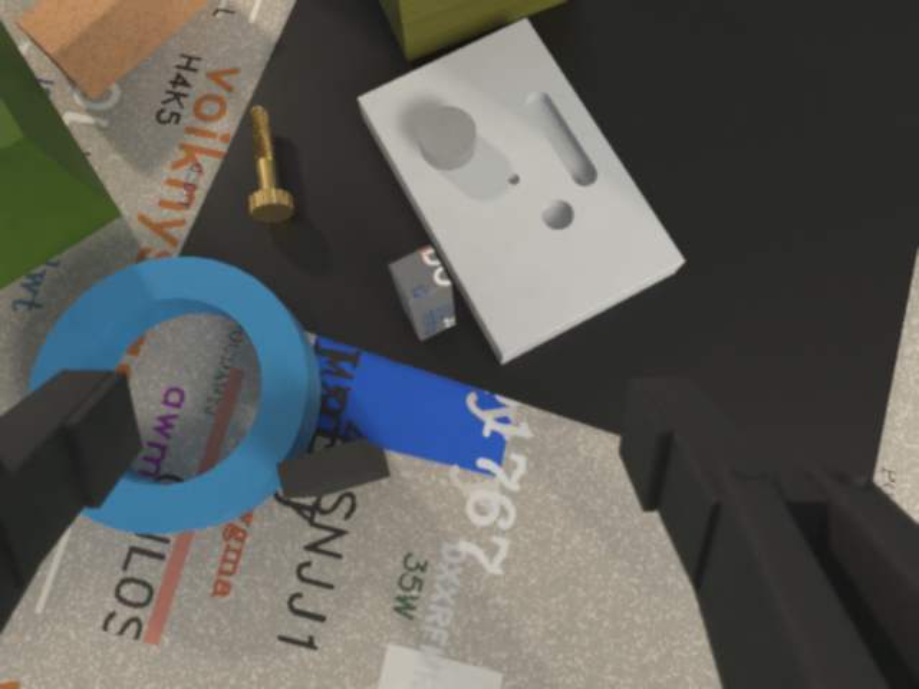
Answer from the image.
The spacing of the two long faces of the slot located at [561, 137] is 12 mm.
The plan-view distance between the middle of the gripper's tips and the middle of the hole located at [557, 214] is 118 mm.
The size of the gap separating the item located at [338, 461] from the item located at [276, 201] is 114 mm.
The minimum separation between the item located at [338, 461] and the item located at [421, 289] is 49 mm.
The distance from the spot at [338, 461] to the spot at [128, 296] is 122 mm.
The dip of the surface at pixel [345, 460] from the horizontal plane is 0°.
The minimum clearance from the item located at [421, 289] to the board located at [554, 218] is 9 mm.
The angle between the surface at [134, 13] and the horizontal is 90°.
